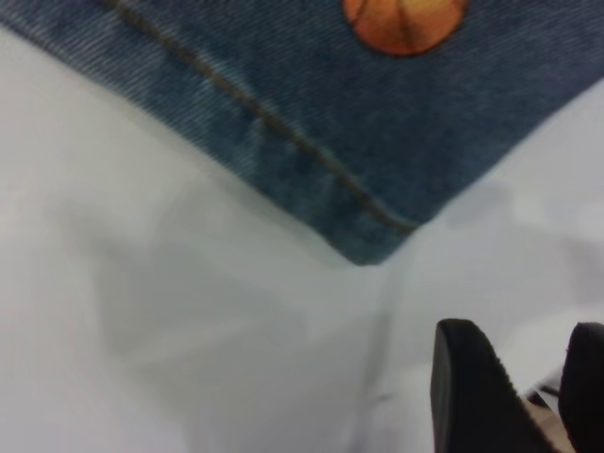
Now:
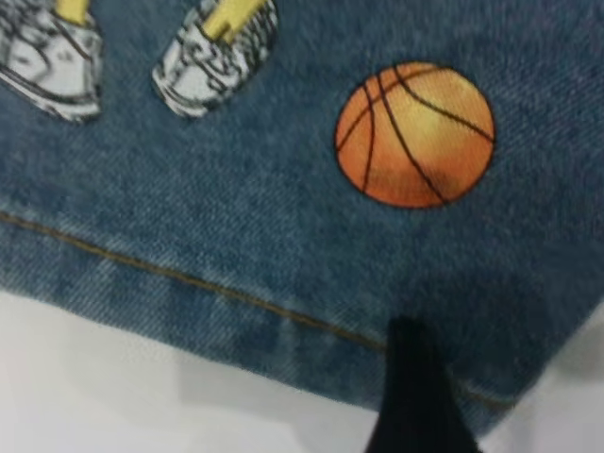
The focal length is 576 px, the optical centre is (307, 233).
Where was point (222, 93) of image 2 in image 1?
out of view
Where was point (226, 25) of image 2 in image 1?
out of view
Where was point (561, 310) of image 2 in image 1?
[473, 166]
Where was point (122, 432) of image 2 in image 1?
[65, 204]
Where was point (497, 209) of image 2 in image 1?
[452, 70]
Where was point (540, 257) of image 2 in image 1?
[471, 117]
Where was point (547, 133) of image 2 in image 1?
[504, 17]
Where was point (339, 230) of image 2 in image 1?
[327, 55]
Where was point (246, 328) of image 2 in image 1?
[226, 120]
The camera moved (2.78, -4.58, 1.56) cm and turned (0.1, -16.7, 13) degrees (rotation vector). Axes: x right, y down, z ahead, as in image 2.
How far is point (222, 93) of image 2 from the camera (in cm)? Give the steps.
In image 1: out of view, so can't triangulate
Estimated depth ≈ 10.6 cm
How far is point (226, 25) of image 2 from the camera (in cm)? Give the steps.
In image 1: out of view, so can't triangulate
Estimated depth ≈ 10.2 cm
